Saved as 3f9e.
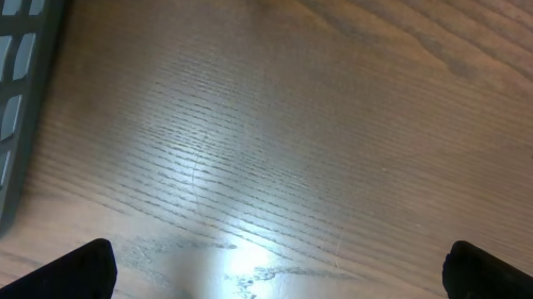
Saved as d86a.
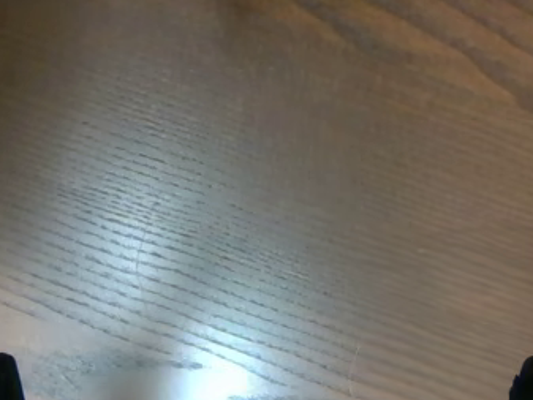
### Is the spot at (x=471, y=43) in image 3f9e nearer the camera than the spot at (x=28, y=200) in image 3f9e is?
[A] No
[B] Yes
B

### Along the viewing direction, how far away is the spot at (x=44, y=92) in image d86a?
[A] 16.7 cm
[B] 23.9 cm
B

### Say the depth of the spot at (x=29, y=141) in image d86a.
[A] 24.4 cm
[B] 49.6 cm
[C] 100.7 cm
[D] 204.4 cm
A

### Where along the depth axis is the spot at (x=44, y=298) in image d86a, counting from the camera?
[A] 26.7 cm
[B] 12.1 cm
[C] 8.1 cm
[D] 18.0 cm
A

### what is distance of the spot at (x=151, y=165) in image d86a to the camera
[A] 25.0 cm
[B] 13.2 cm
A

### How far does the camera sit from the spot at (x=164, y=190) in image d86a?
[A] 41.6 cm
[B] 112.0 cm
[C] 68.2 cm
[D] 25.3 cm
D

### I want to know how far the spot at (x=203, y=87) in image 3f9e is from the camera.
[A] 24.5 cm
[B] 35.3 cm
A

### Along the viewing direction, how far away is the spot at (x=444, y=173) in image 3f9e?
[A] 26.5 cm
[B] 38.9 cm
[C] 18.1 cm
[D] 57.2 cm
A

